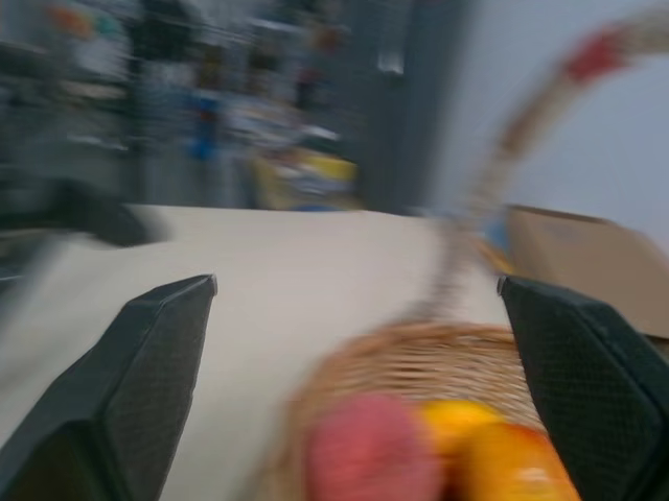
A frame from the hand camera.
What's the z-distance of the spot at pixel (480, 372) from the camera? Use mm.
250 mm
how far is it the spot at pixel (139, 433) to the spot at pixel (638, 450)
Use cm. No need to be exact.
7 cm
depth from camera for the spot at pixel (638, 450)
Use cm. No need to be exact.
6 cm
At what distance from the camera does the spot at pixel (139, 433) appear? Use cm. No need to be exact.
6 cm
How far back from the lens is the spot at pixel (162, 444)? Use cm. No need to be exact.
7 cm
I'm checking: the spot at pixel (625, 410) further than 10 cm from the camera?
No
